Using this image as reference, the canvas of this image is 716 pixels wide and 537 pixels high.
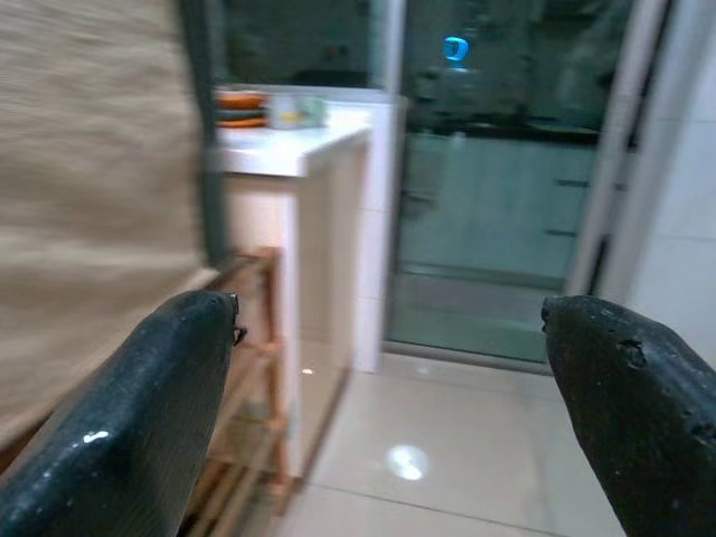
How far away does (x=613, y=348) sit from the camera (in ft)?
0.23

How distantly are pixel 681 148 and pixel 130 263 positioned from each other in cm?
109.7

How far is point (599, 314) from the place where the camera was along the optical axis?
3.32 inches

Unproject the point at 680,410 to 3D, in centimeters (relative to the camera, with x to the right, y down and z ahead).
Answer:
(4.3, 2.0, 6.0)

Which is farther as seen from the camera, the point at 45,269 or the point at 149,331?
the point at 45,269

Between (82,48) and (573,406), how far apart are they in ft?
1.33

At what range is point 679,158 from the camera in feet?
3.24

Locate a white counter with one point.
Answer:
[294,147]

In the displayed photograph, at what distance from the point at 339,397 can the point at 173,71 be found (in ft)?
3.25

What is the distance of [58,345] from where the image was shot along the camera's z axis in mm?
351

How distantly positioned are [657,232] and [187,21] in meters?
1.06

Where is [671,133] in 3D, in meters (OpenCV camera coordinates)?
(0.711, -0.296, 1.033)

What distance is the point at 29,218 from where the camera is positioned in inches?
12.50

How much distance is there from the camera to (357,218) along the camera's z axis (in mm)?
1154

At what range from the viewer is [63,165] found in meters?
0.34

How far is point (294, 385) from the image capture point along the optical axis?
881 millimetres

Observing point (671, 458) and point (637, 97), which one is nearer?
point (671, 458)

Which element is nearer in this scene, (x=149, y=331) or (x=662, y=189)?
(x=149, y=331)
